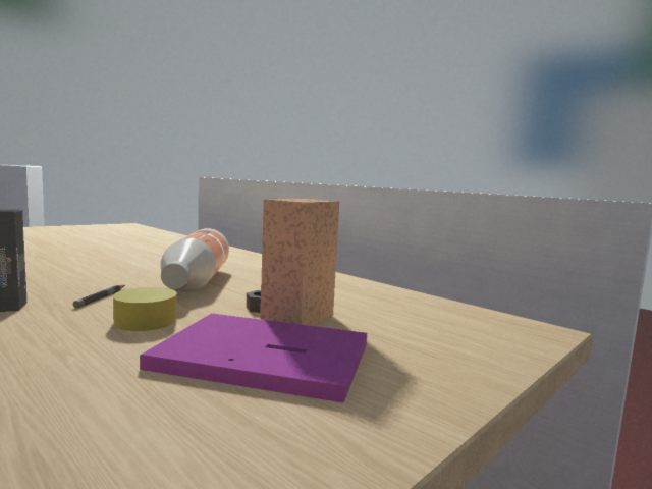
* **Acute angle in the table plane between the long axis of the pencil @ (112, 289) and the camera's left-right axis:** 83°
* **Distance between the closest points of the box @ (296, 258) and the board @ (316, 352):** 5 millimeters
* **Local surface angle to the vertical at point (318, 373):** 90°
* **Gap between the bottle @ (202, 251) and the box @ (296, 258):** 106 millimeters
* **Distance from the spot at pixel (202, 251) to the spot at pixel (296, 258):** 178 millimeters
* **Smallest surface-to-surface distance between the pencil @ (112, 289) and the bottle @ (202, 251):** 49 millimeters
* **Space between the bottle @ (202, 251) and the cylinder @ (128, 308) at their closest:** 31 millimeters
